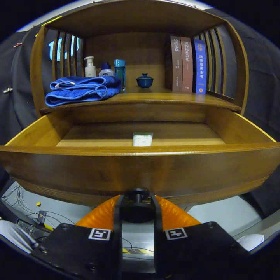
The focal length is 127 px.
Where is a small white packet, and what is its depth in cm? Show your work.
Location: (143, 139)
Endpoints: (132, 139), (152, 139)
Span in pixels = 152 - 132 = 20 px
True span: about 5.1 cm
Distance = focal length * true span / span in pixels = 127 * 5.1 / 20 = 32.4 cm
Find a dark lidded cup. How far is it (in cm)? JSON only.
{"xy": [144, 80], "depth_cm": 41.6}
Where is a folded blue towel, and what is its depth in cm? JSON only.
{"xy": [83, 90], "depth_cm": 24.7}
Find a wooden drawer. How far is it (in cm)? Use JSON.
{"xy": [140, 167], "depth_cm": 11.7}
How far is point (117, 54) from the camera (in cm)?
43.6
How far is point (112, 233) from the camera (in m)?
0.067
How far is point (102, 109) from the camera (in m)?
0.395
